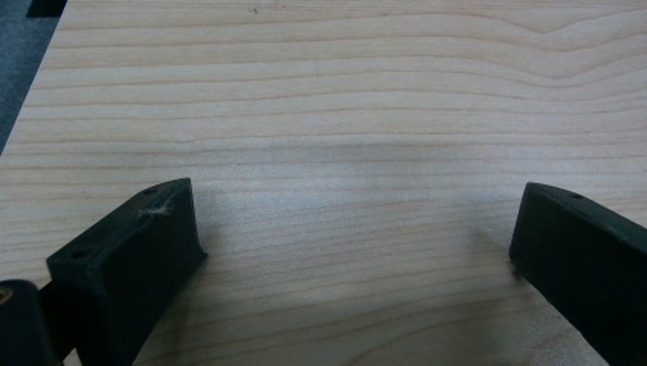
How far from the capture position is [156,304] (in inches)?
2.67

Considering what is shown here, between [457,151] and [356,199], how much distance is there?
0.040 m

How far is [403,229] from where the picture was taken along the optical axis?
10.3 centimetres

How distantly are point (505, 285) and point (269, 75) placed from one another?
0.108 m

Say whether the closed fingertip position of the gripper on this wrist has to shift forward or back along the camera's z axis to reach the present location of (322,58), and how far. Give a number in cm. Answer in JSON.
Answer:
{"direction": "forward", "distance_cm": 1.8}

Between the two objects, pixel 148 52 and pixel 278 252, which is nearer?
pixel 278 252

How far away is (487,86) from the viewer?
12.6cm

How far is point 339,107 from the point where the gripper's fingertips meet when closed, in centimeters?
3.7

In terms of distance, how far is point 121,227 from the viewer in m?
0.063

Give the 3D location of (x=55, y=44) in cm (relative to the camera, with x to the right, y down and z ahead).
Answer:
(-11.0, -5.7, 13.5)

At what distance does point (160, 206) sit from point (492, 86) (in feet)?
0.398

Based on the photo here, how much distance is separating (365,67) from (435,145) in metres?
0.042

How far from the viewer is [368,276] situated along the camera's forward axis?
97mm

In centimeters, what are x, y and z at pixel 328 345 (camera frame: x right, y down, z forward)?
(0.1, 4.4, 8.9)

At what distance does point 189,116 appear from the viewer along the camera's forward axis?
0.121 m

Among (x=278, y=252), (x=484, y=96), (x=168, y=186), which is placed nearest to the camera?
(x=168, y=186)

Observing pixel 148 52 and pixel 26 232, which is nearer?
pixel 26 232

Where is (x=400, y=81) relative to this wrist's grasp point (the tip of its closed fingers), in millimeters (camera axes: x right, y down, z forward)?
(20, -47, 14)

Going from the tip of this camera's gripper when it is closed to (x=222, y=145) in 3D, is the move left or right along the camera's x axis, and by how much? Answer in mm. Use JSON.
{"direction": "left", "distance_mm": 45}

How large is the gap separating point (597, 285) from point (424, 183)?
0.055 metres

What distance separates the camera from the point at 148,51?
0.134 meters

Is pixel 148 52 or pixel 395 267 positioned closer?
pixel 395 267

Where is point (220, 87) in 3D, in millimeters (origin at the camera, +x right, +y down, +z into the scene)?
(-39, -37, 126)

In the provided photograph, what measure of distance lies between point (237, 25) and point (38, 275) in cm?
11.4

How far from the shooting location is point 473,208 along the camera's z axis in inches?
4.15

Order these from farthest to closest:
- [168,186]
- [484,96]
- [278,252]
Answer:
[484,96] > [278,252] > [168,186]

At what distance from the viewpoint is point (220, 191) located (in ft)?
0.356
